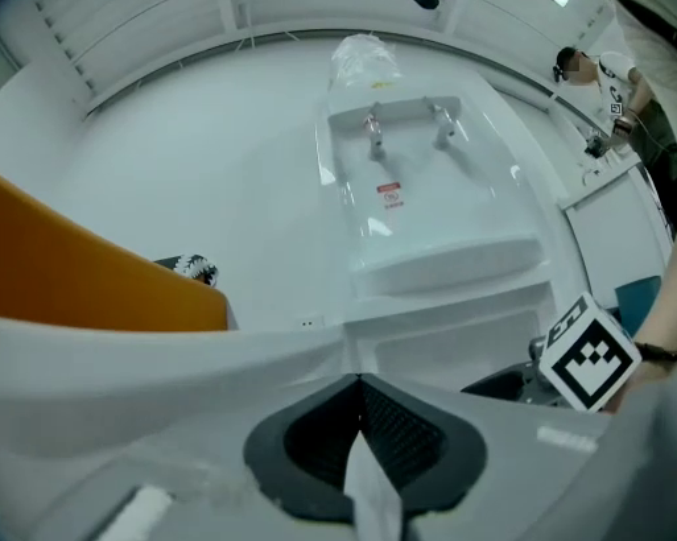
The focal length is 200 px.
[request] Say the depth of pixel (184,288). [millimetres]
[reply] 352 millimetres
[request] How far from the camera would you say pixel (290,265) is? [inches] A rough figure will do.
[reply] 22 inches
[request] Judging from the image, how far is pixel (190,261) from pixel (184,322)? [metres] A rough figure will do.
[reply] 0.25 metres
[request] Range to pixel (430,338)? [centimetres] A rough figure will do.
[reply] 44 centimetres
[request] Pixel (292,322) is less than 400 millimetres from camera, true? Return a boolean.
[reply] false
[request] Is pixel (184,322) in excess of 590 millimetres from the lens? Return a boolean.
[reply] false
